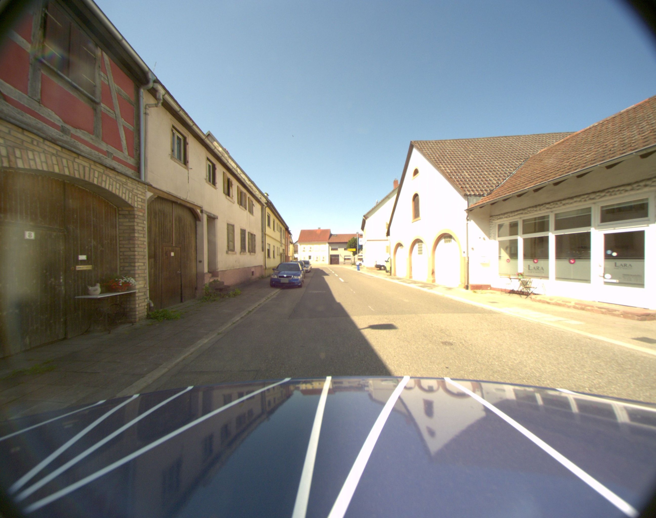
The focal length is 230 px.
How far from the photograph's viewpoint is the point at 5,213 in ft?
11.1

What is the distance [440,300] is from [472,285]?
2788mm

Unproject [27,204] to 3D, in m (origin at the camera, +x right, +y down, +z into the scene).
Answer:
(-4.77, -0.90, 3.64)

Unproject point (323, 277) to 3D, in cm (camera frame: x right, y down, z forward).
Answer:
(-59, 150, 2226)

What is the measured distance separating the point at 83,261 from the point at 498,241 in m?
13.9

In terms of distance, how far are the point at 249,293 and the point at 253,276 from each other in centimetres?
556

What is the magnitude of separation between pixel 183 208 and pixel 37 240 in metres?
4.28

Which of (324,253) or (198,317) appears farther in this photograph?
(324,253)

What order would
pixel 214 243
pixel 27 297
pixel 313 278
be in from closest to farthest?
pixel 27 297 → pixel 214 243 → pixel 313 278

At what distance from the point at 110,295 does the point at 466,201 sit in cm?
1334

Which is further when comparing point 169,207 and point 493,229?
point 493,229

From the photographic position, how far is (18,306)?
3.51 m

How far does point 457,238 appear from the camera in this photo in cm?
1194

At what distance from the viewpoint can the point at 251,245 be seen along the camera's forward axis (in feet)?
54.8

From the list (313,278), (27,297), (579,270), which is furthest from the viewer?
(313,278)

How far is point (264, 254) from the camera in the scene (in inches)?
795

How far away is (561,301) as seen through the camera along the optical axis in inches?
304

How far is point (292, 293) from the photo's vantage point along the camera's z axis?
38.6 feet

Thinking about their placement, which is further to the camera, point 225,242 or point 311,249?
point 311,249

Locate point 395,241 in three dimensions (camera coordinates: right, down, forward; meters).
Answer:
(5.93, -1.80, 20.65)

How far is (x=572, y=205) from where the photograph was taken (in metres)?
7.46

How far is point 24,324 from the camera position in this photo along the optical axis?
3.60m

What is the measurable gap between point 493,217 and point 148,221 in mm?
13428
